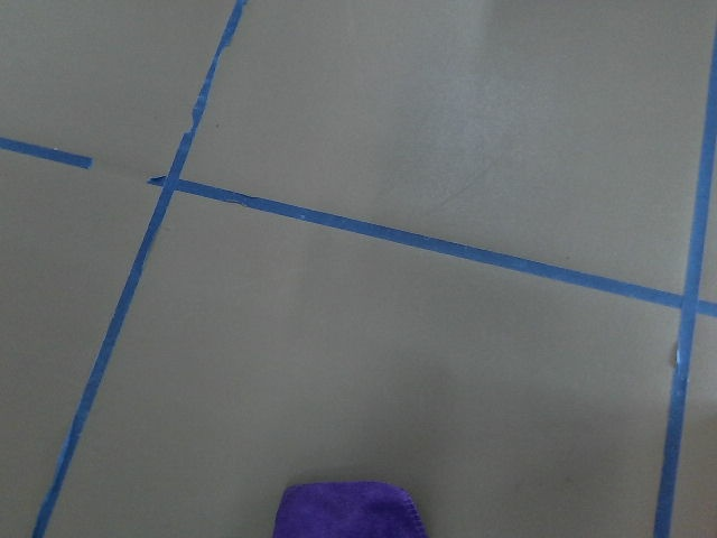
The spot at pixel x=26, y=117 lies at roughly 44.4 centimeters from the camera.
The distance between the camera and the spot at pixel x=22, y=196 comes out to 42.4 centimeters.
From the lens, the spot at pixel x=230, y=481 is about 36.1 centimeters away.
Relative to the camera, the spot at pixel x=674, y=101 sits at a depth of 41.7 centimeters.
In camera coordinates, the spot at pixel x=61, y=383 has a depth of 38.4 centimeters.
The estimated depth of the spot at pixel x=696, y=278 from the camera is 37.9 centimeters.
